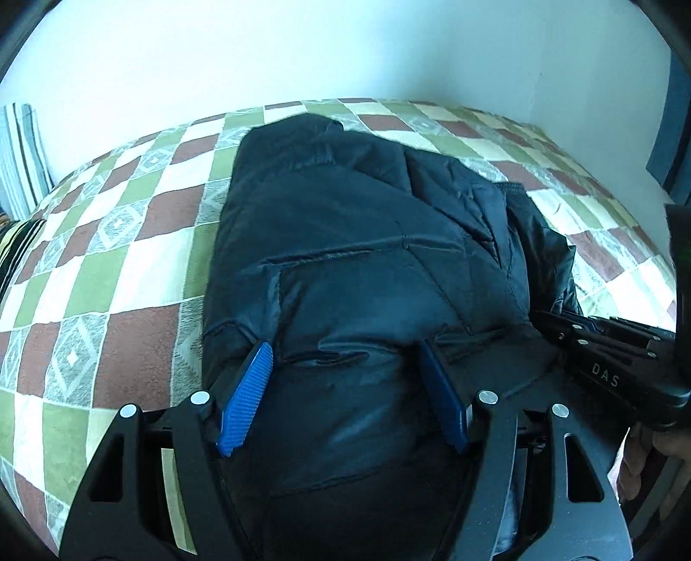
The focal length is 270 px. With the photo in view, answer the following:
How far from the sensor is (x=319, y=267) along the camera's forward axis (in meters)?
0.119

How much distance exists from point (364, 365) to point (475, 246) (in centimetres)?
9.3

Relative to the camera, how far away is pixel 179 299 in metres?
0.216

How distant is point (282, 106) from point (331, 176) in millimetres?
570

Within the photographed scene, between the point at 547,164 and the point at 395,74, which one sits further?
the point at 395,74

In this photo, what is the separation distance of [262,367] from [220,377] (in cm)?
1.9

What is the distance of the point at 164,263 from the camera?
0.243 meters

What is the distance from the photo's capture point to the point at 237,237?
0.136 metres

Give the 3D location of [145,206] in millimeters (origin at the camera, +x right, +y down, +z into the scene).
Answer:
(-301, -110, 307)

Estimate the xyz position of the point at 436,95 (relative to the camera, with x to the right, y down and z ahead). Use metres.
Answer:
(0.283, -0.573, 0.651)

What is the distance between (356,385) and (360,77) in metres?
0.774

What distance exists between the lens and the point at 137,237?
0.872 ft

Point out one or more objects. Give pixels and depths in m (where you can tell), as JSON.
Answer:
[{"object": "checked bedspread", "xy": [109, 268]}, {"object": "big black puffer jacket", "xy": [359, 258], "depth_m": 0.121}]

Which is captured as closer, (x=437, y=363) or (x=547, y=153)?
(x=437, y=363)

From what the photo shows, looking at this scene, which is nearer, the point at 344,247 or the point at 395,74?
the point at 344,247

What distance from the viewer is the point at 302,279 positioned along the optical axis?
0.383 feet

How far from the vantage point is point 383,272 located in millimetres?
119

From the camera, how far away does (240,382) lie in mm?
77
